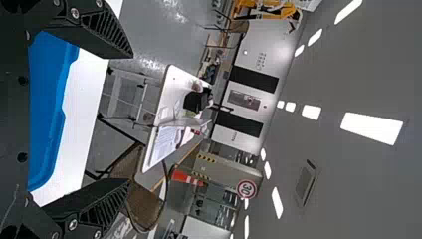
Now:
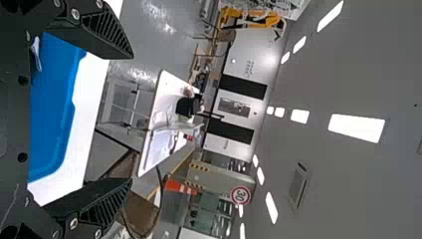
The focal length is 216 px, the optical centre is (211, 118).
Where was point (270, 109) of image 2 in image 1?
[280, 103]
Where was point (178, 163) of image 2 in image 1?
[186, 154]
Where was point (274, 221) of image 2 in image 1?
[279, 216]
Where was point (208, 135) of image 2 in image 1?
[216, 127]
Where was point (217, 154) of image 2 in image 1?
[225, 146]
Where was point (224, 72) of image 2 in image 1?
[235, 63]
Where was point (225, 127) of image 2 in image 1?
[234, 120]
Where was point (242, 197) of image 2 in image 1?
[248, 191]
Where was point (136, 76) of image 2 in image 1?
[145, 66]
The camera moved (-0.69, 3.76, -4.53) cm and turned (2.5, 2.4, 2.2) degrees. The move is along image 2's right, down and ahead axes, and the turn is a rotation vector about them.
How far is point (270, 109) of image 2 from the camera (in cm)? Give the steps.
Match in image 1: (280, 103)
Lens distortion: small
With the camera's turn undone = (280, 103) rotated by (-2.5, -2.4, -2.2) degrees = (270, 110)
Shift in y = 110 - 109 = 1 px, too small to triangulate
Depth ≈ 934.8 cm
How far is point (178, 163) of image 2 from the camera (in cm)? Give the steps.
Match in image 1: (186, 154)
Lens distortion: small
With the camera's turn undone = (186, 154) rotated by (-2.5, -2.4, -2.2) degrees = (178, 165)
Shift in y = 165 - 163 = 2 px, too small to triangulate
Depth ≈ 629.9 cm
